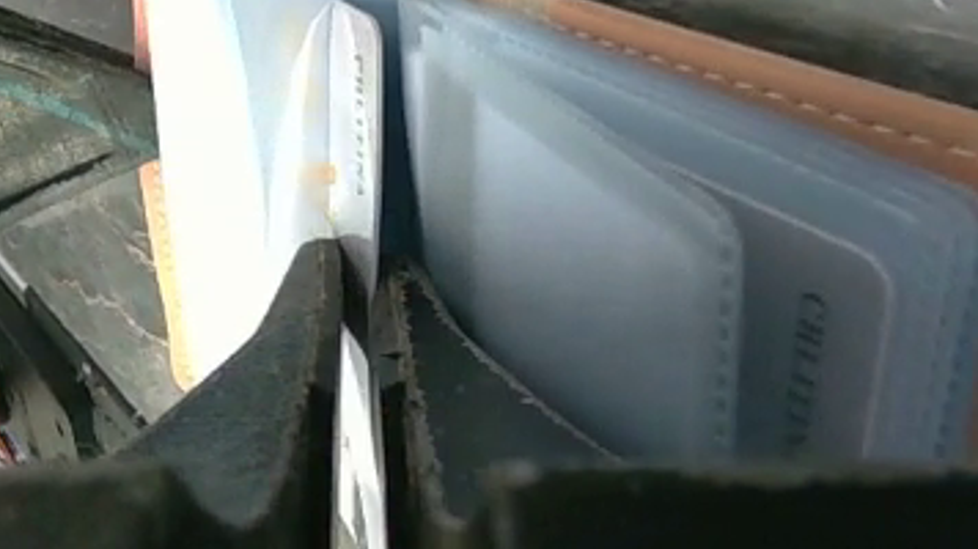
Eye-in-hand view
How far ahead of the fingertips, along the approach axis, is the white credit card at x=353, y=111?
0.9 cm

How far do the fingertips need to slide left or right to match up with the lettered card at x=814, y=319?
3.9 cm to the right

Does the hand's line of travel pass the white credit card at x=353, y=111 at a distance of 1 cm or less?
No

